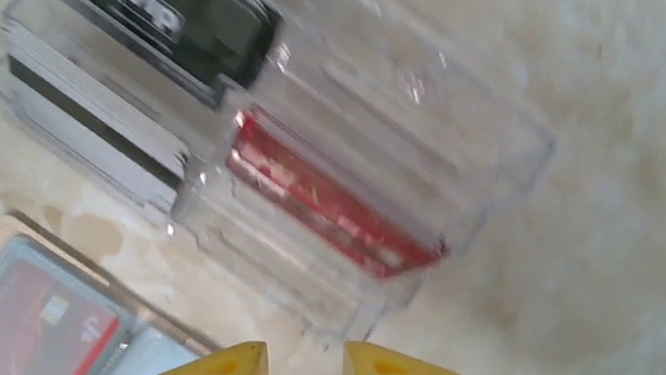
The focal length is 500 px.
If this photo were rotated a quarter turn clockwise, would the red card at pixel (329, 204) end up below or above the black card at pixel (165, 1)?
Below.
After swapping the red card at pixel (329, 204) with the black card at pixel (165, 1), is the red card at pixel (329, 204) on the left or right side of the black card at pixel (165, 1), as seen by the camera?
Left.
